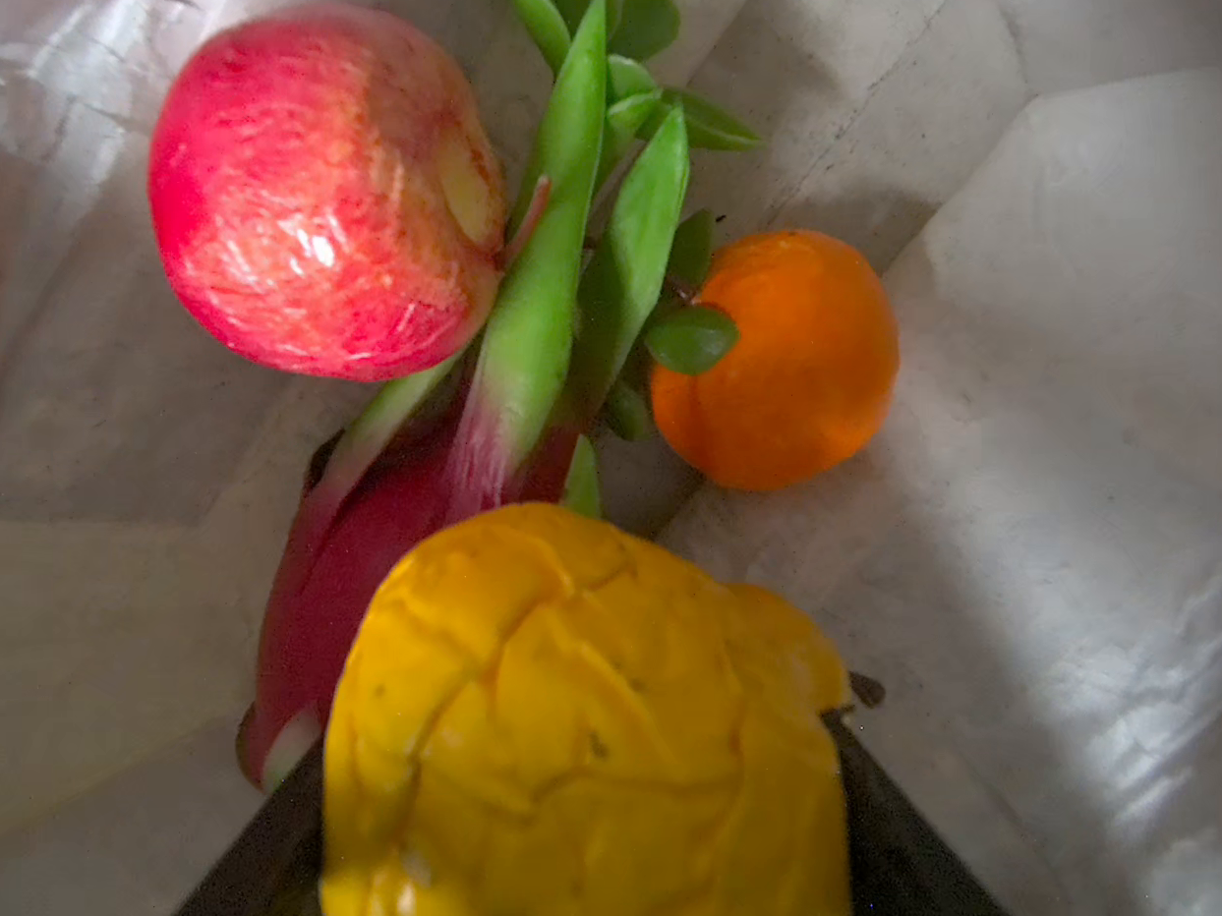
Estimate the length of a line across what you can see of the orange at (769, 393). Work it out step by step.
Real size ≈ 6.2 cm
Opposite edges: (721, 486), (848, 245)
Size in the image = √((848 − 721)² + (486 − 245)²) = 272 px
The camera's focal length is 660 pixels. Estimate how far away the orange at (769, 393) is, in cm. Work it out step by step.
Depth = focal length × real size ÷ size in the image = 660 × 6.2 ÷ 272 = 15.0 cm
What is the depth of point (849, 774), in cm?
6.9
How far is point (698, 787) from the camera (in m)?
0.06
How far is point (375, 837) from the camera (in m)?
0.06
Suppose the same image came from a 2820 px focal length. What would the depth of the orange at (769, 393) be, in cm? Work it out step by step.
Depth = focal length × real size ÷ size in the image = 2820 × 6.2 ÷ 272 = 64.3 cm
